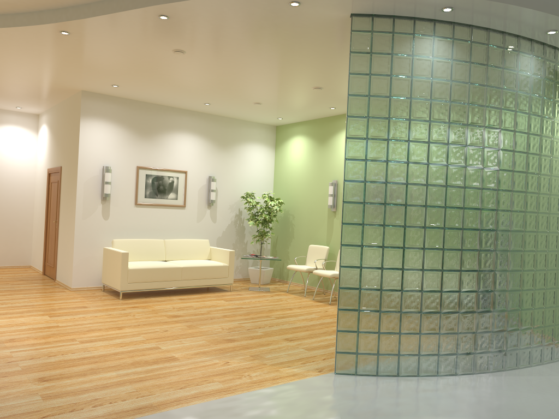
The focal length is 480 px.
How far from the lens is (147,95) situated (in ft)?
26.9

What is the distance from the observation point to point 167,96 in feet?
27.1

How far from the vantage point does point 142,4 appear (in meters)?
4.58

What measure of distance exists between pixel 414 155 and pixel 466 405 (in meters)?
2.18

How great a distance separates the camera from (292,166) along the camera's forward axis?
10.1m

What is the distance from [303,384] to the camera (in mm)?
4191

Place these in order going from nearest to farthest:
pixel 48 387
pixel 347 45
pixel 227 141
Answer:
pixel 48 387
pixel 347 45
pixel 227 141

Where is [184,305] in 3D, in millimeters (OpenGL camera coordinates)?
(-1432, -1449, -7279)

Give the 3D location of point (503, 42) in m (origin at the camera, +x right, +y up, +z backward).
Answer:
(2.20, 1.64, -4.75)

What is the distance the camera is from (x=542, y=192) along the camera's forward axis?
5049mm

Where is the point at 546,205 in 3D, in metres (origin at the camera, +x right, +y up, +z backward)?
(2.81, 0.04, -5.10)

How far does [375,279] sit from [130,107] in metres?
5.94

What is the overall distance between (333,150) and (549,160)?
14.7 feet

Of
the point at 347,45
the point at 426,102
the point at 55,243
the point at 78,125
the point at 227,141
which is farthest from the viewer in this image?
the point at 227,141

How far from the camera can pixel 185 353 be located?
492 cm

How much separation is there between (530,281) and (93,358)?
4438 millimetres

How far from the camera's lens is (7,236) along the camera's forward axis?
1028cm

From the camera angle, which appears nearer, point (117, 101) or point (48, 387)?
point (48, 387)

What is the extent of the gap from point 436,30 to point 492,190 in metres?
1.62

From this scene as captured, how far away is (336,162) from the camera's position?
9.08m

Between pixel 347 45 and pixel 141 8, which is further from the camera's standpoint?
pixel 347 45

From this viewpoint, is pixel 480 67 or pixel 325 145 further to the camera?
pixel 325 145

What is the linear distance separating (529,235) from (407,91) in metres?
1.99
